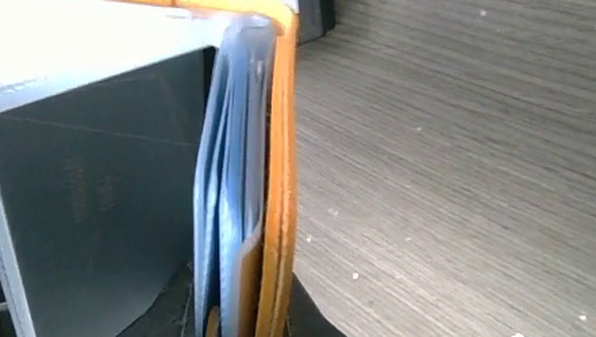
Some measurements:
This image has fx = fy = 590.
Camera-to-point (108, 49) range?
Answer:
130 mm
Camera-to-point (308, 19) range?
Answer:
280 mm
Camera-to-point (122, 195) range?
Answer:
135 mm
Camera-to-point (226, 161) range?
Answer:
103 mm
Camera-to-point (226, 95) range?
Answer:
110 mm
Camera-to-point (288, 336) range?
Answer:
95 mm
